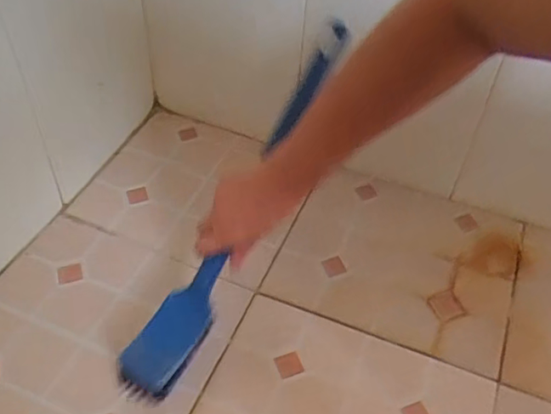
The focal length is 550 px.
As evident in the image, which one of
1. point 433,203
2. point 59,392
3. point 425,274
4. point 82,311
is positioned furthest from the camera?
point 433,203

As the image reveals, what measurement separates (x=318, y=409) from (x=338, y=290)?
6.26 inches

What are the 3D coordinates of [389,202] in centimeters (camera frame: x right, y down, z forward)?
(16.8, -0.6, 80.8)

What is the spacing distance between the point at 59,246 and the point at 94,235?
45 mm

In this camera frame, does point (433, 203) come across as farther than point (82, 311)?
Yes

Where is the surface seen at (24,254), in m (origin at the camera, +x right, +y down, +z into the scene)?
(-0.318, 0.060, 0.692)

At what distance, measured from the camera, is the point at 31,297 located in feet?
2.150

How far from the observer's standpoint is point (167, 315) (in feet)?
1.858

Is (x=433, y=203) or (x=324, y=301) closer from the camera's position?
(x=324, y=301)

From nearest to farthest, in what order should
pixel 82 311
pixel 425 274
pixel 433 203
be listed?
pixel 82 311 → pixel 425 274 → pixel 433 203

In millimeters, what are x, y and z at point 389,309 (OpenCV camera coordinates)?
(142, 126, 679)

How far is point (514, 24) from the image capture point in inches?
16.30

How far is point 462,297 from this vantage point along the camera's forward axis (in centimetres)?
69.2

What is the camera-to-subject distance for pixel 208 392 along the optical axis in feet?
1.963

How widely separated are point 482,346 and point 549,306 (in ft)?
0.360

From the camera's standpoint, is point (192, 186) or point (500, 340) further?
point (192, 186)

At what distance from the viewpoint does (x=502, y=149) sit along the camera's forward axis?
0.738 m

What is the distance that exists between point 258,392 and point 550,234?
462mm

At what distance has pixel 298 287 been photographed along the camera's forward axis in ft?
2.293

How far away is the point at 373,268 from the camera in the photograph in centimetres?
72.4

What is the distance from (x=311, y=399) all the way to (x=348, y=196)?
1.014 ft

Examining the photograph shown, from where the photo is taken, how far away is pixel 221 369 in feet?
2.031

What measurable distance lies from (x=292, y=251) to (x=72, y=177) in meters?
0.405
